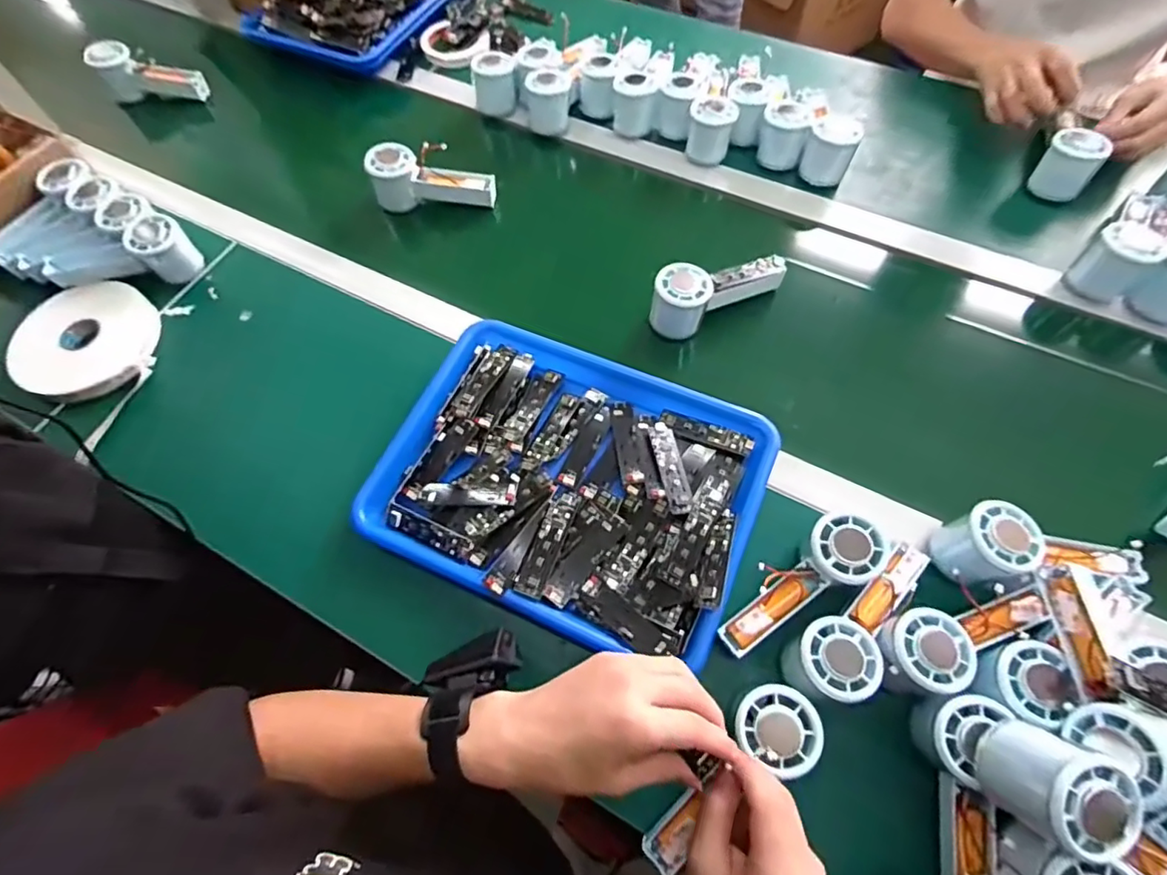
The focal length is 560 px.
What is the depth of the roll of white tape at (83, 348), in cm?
62.5
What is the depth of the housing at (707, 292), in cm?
60.8
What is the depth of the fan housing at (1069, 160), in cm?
65.4
